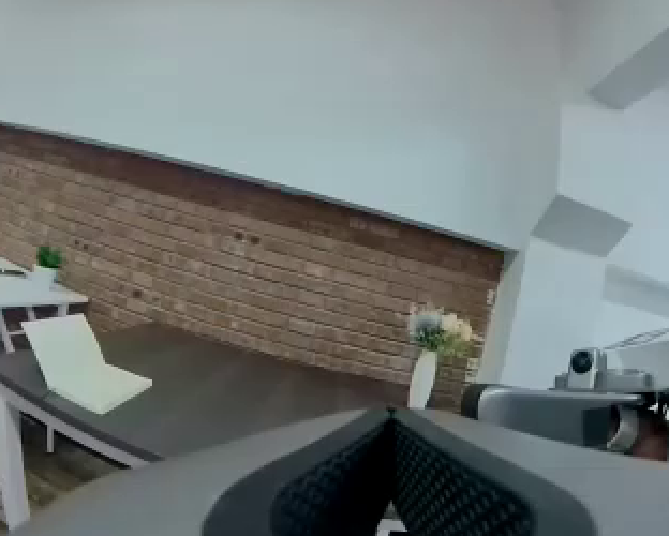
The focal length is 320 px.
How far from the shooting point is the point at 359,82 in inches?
45.44

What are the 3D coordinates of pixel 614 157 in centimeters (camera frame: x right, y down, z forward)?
(103.9, -42.3, 91.1)

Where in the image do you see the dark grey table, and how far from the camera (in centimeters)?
(234, 397), 83.4 centimeters

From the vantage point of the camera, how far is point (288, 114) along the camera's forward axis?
3.812ft

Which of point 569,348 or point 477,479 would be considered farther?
point 569,348

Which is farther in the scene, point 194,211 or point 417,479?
point 194,211

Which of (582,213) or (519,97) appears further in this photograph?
(519,97)

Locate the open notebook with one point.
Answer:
(84, 361)

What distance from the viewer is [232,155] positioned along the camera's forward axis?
1.166 meters

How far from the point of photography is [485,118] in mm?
1129

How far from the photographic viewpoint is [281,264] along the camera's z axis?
128.4 cm

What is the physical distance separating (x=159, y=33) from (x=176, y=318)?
123.8 cm

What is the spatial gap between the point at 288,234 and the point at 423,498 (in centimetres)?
123.4

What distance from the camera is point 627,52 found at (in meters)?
0.697

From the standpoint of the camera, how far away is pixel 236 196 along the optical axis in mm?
1293

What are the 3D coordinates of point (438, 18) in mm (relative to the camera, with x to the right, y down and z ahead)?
(418, -1095, 1147)

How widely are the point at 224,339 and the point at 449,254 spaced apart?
97.4 centimetres

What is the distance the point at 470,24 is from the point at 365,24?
18.56 inches

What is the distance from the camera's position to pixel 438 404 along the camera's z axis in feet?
3.806

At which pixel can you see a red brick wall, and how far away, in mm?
(213, 251), 1291 mm
